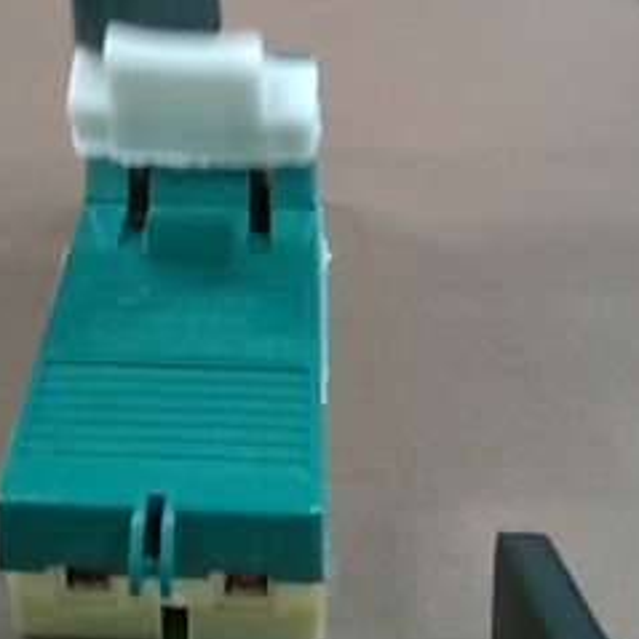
The white lever — how wide is it in reality, in cm? Return JSON.
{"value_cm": 2.4}
From the image, estimate how long the white lever really is. [cm] Return JSON.
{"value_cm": 4.2}
